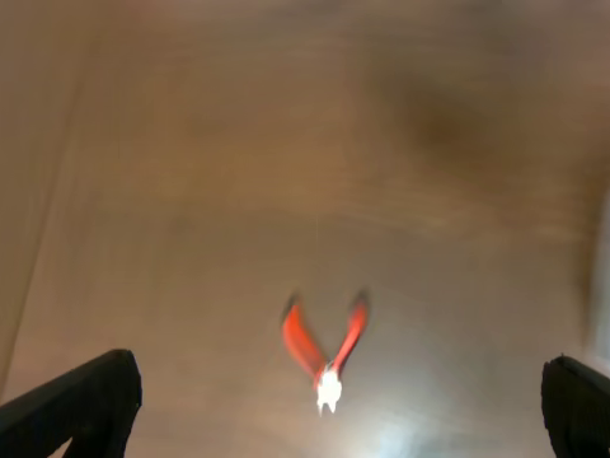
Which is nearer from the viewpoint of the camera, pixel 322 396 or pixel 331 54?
pixel 322 396

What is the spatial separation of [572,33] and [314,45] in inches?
10.73

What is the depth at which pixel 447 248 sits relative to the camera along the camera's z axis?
39.7cm

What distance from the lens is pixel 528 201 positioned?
0.380 meters

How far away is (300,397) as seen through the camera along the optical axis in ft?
1.372

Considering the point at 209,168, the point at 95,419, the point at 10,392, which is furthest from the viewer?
the point at 10,392

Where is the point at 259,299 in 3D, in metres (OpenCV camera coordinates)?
(-0.047, 0.075, 0.448)

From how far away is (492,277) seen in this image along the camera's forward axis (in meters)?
0.380

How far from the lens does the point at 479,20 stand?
1.382 ft

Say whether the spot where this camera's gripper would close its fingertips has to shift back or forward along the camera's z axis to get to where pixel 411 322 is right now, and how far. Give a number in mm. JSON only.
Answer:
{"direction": "forward", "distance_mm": 302}

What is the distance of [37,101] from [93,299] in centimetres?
27.1

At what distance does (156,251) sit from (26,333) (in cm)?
20.1

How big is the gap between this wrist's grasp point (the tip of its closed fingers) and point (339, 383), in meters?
0.337

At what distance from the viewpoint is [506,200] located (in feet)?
1.268

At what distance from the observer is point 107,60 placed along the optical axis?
564mm

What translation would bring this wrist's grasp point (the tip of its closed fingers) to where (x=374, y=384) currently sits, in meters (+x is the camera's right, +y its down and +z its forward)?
(0.060, 0.118, 0.304)

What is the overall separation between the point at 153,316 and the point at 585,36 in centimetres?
54.6

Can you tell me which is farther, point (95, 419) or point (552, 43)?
point (552, 43)

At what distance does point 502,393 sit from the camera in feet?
1.189

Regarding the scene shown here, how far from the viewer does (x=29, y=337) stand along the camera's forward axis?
530 millimetres

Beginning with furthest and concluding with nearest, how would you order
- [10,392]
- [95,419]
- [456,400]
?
[10,392] > [456,400] > [95,419]

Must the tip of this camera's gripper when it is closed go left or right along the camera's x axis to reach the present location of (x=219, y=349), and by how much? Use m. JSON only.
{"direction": "left", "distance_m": 0.099}

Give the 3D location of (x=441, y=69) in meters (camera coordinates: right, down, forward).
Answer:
(0.145, -0.169, 0.426)

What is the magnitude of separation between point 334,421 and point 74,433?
0.366m

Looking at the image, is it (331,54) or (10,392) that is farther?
(10,392)

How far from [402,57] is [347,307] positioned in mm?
274

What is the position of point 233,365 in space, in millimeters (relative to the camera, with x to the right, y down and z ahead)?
(-75, 145, 445)
